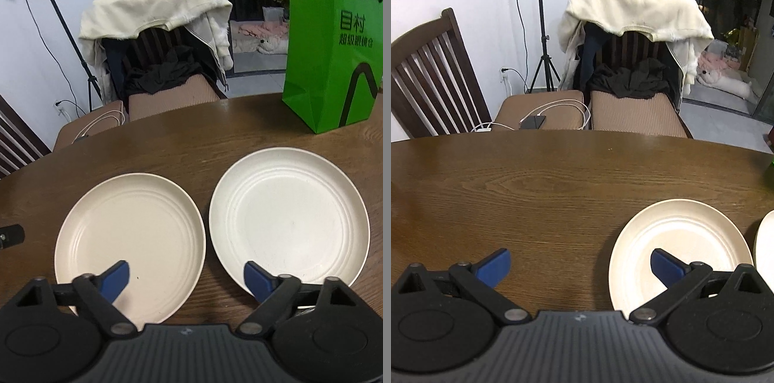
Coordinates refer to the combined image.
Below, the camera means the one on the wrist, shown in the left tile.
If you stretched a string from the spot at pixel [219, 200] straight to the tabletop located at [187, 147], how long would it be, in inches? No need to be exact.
5 in
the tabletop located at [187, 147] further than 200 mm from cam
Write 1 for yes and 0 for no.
1
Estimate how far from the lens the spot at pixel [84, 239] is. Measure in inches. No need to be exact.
11 in
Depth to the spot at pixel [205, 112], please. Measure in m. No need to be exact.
0.39 m
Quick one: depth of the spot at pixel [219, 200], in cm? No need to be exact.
26 cm
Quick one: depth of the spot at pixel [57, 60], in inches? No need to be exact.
46 in
